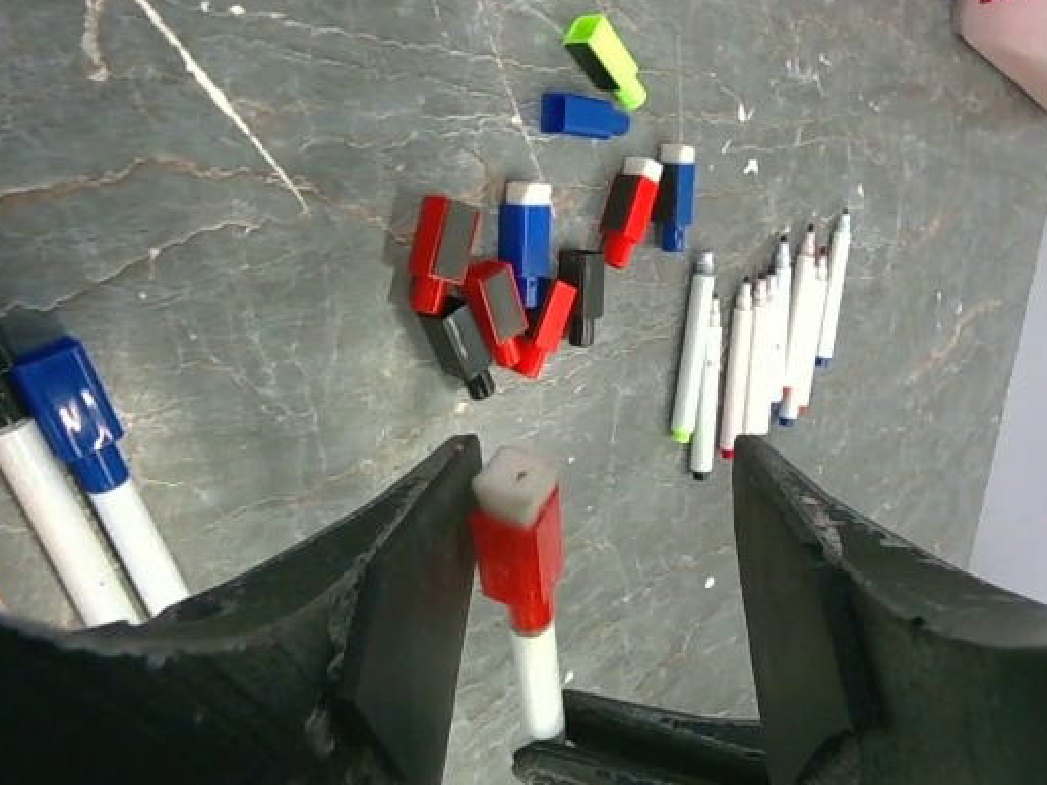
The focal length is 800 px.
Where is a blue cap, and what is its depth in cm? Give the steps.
Location: (68, 403)
Edge pixels: (42, 348), (112, 488)
Size in the image = sqrt((112 - 42)^2 + (488 - 348)^2) = 157 px
Actual size ≈ 3.4 cm
Depth = focal length * actual size / size in the image = 800 * 3.4 / 157 = 17.3 cm
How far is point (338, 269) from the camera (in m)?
0.217
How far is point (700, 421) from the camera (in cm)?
35.4
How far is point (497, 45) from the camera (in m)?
0.242
